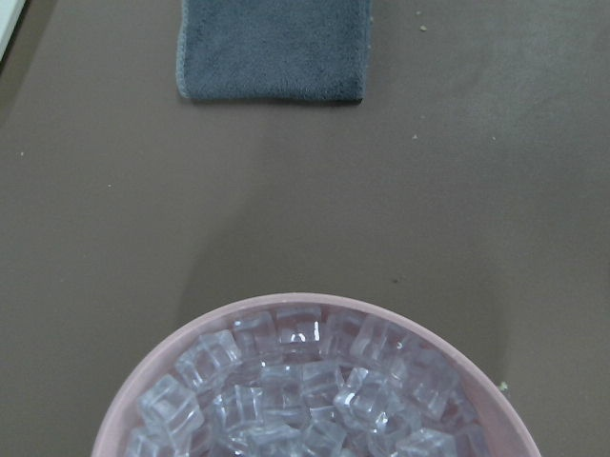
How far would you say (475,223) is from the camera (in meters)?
0.267

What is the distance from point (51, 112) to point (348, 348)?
270mm

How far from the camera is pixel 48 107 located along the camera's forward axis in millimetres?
320

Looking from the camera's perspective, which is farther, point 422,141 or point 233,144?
point 233,144

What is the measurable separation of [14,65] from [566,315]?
412mm

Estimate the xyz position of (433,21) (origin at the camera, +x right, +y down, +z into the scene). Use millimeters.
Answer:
(79, -128, 275)

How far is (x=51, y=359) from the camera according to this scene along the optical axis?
31.4 centimetres

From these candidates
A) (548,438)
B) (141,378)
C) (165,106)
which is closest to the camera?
(141,378)

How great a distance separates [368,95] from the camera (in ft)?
0.919

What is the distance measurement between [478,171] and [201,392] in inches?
7.92

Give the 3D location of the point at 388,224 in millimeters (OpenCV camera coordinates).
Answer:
(51, -2, 276)

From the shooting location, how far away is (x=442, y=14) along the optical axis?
0.274 meters

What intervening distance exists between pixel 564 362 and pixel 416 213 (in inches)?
4.76

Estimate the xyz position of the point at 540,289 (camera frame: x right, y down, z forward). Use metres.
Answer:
(0.138, 0.037, 0.259)

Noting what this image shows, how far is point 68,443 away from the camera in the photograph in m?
0.309

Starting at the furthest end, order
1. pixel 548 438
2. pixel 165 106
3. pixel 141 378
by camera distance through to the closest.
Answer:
pixel 165 106
pixel 548 438
pixel 141 378

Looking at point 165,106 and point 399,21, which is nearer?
point 399,21

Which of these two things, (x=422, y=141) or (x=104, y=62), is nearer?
(x=422, y=141)

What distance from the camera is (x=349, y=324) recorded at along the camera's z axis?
216mm

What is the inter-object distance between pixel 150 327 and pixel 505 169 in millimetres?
252

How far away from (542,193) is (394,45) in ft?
0.422

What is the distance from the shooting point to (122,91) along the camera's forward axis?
310mm

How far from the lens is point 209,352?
0.216 m
